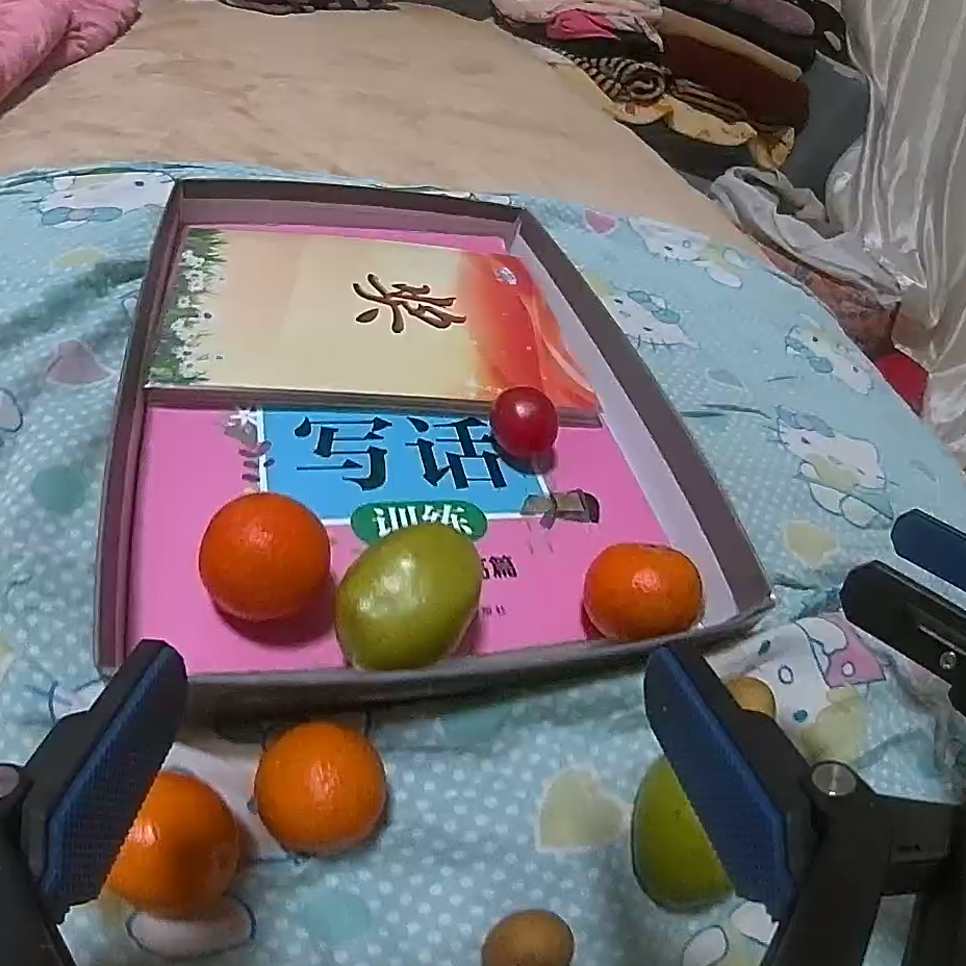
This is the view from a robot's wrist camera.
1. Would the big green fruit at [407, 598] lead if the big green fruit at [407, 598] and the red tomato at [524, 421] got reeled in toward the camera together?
yes
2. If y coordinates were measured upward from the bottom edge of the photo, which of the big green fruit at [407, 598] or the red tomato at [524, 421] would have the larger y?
the red tomato
